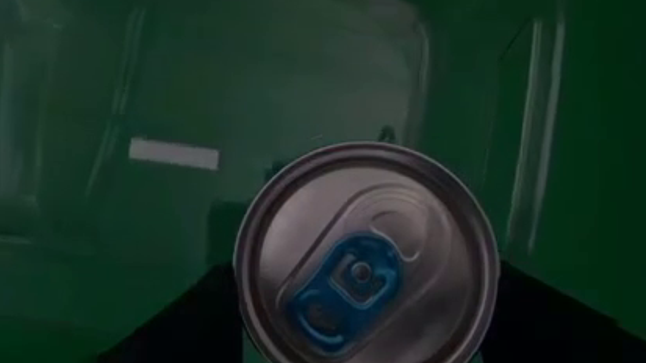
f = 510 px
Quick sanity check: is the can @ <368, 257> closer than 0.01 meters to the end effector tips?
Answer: No.
